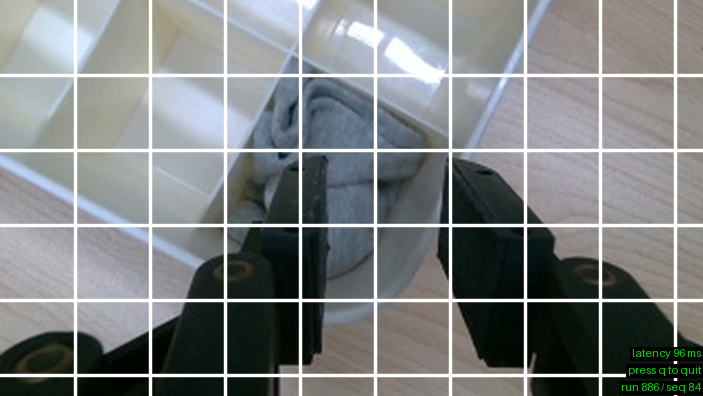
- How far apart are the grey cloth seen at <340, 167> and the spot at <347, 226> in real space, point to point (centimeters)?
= 2.0
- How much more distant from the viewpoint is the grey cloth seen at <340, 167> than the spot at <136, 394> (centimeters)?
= 9.6
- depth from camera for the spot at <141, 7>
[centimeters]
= 16.1
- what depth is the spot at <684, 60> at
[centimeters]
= 20.5
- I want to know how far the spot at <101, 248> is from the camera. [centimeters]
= 19.2
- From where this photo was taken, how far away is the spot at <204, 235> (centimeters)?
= 14.8
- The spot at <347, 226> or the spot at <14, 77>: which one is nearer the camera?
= spot at <347, 226>
